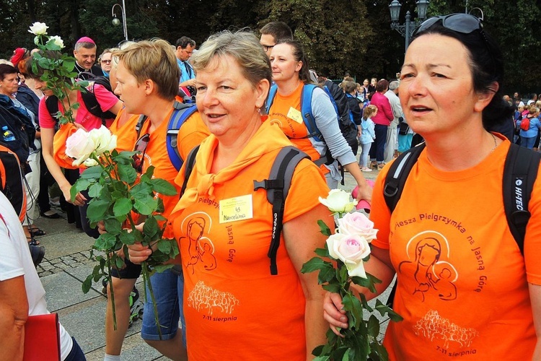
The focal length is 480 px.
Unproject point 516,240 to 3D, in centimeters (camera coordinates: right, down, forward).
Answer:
(78, 19, 152)

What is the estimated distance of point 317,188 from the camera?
1.88 meters

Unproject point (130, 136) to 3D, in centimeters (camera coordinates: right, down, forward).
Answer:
(-90, -28, 306)

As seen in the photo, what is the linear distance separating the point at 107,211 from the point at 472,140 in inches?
57.7

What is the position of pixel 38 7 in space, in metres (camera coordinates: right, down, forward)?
(-15.61, -11.63, 31.97)

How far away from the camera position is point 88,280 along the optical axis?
2189mm

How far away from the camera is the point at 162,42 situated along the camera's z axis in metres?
2.84

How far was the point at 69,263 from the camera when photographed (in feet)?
18.0

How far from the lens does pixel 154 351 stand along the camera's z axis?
12.0 ft

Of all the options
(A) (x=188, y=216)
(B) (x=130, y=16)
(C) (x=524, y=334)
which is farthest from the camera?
(B) (x=130, y=16)

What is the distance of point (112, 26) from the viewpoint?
27.3 meters

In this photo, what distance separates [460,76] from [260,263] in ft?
3.31

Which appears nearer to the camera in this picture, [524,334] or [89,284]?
[524,334]

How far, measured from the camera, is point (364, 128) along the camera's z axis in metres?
11.5

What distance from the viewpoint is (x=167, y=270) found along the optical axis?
2752mm

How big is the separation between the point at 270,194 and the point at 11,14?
37.8 metres

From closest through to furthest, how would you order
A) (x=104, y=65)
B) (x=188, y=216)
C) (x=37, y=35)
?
(x=188, y=216) → (x=37, y=35) → (x=104, y=65)

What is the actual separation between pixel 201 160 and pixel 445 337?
1.23 metres

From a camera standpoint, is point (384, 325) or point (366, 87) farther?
point (366, 87)

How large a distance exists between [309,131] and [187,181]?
2.05 meters

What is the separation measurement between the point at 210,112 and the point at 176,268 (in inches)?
36.8

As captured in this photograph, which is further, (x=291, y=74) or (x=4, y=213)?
(x=291, y=74)

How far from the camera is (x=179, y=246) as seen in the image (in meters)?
2.18
